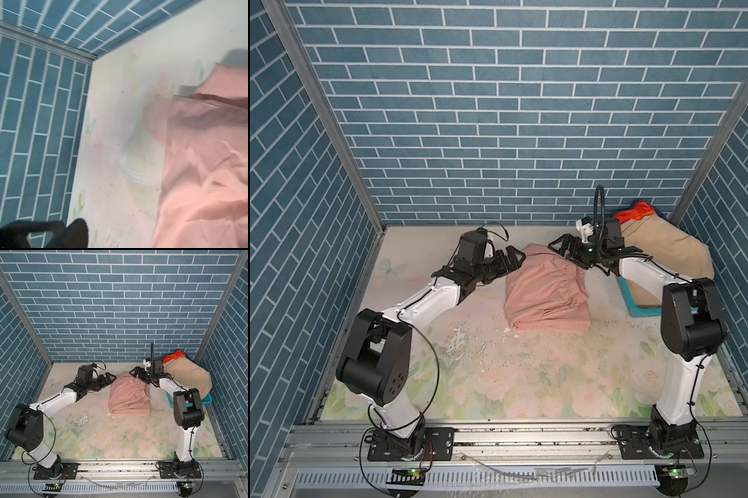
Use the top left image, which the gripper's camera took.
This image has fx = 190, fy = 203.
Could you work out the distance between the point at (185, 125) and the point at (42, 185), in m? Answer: Approx. 0.631m.
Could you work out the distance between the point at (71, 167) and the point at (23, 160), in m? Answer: Approx. 0.146m.
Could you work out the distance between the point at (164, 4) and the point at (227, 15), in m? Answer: Approx. 0.160m.
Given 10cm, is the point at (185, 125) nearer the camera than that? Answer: No.
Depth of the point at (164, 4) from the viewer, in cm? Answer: Approx. 36.1cm.
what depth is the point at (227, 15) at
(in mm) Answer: Approx. 235mm.
